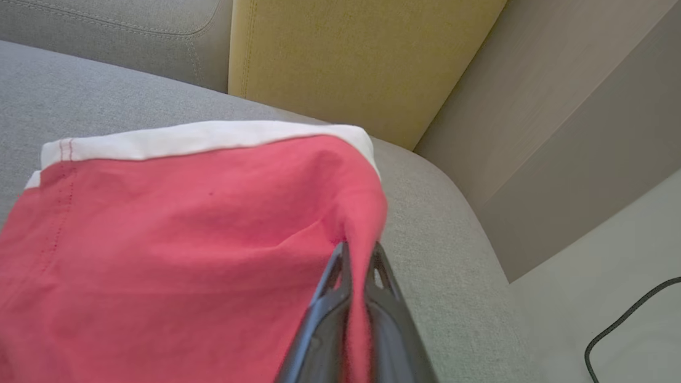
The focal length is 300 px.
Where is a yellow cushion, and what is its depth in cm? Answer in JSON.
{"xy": [355, 48], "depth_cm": 35.9}
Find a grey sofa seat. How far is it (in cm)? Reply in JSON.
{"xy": [147, 25], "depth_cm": 37.4}
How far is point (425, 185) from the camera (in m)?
0.33
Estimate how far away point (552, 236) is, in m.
0.48
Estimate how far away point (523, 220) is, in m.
0.43
